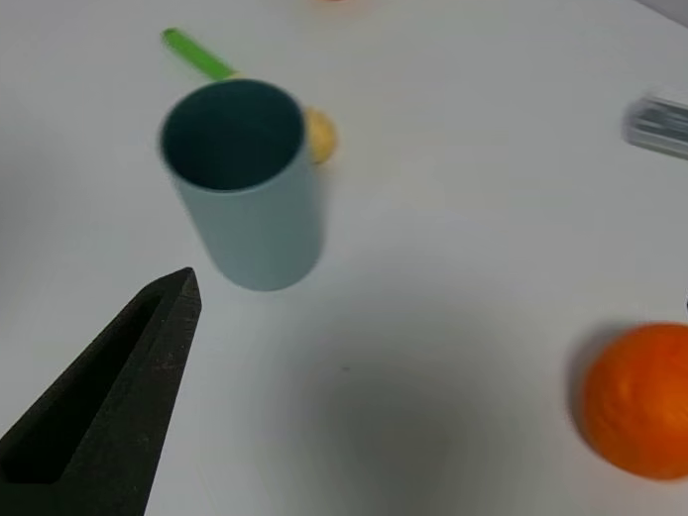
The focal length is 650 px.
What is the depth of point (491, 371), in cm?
37.4
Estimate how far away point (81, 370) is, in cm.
9.6
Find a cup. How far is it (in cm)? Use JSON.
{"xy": [234, 130], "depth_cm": 36.1}
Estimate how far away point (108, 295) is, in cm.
38.4
